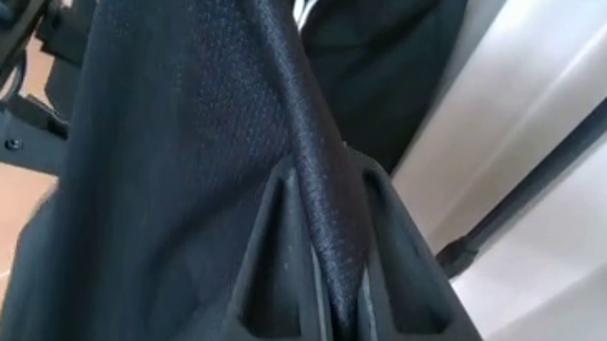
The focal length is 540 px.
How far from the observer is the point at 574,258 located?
30.28 inches

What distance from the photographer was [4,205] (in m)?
1.245

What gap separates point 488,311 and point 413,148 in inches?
12.89

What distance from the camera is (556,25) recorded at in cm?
63.7

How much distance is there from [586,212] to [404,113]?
27.5 cm

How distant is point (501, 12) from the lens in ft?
2.111

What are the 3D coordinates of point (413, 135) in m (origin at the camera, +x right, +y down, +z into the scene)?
(0.168, -0.053, 0.835)

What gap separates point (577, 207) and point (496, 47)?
0.236 m

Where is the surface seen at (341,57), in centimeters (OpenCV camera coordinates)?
(5.0, -15.2, 73.4)

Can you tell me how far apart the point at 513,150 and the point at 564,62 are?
0.500 ft

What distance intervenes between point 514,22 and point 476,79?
0.092 m

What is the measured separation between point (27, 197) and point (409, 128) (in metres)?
0.962

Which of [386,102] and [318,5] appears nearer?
[318,5]

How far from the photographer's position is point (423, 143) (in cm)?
82.5

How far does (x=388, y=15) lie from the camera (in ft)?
2.239

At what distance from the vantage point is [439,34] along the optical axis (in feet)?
2.362

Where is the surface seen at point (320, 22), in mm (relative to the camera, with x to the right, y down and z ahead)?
(19, -183, 672)

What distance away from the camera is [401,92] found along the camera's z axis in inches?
30.37

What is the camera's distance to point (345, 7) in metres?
0.667
